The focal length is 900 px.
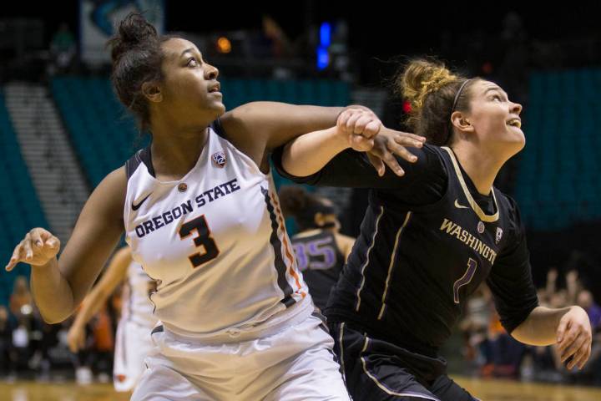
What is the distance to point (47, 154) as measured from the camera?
54.1 ft

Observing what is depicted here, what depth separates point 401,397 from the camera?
289 cm

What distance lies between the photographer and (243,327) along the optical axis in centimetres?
280

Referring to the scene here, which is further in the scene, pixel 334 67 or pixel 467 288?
pixel 334 67

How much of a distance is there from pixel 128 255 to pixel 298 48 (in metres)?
12.9

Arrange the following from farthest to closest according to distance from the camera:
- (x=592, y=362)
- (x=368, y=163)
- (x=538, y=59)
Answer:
(x=538, y=59)
(x=592, y=362)
(x=368, y=163)

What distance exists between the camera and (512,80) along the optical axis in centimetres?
1570

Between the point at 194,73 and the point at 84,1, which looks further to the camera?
the point at 84,1

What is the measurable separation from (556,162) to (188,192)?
1296 centimetres

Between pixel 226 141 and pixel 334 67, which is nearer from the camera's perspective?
pixel 226 141

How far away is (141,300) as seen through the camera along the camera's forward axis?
6.39 meters

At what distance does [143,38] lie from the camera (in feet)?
9.61

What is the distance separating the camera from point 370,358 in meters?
3.04

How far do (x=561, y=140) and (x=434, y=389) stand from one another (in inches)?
503

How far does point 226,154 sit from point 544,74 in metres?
14.3

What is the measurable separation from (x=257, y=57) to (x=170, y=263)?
15.7 metres

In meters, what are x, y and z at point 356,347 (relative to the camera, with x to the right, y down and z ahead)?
(0.19, 0.50, 3.07)

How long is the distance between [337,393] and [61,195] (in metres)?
14.0

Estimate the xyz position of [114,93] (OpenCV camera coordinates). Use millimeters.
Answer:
(-629, -363, 3039)

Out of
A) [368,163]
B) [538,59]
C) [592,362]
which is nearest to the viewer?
[368,163]

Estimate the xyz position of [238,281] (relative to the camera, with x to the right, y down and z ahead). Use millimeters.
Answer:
(-192, 248, 2770)

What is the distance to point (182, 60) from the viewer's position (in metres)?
2.86

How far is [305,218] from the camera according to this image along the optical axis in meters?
5.50
